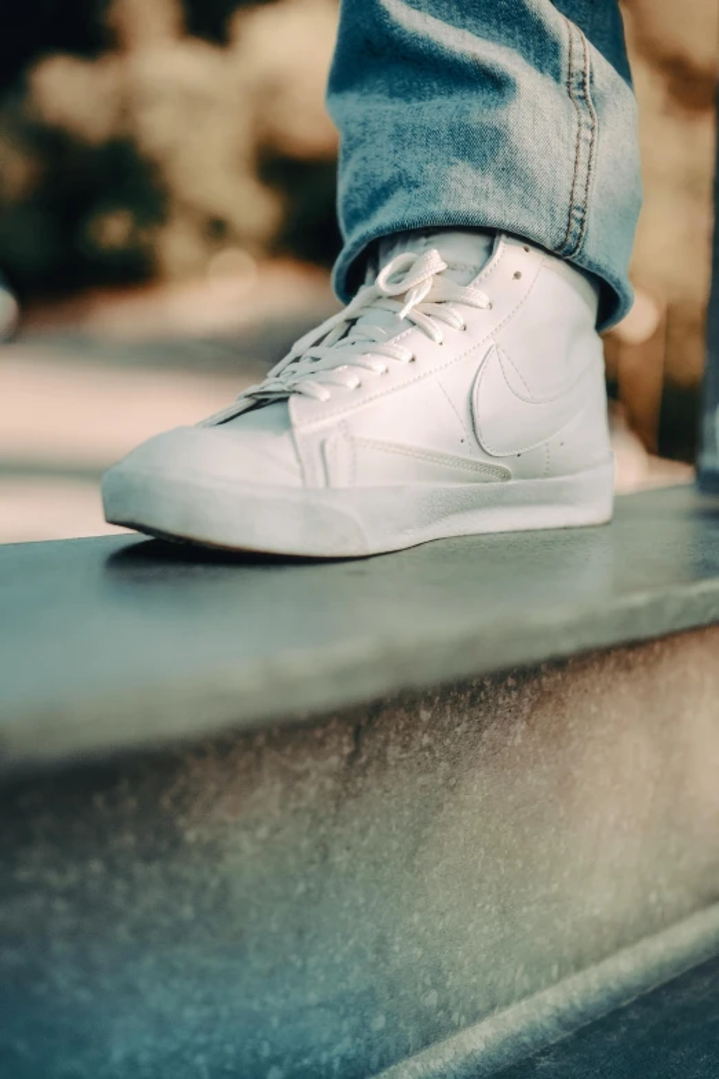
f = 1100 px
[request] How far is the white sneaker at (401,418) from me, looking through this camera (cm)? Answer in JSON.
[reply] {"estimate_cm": 56.1}
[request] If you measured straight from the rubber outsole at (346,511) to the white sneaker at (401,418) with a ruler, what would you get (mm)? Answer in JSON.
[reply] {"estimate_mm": 64}
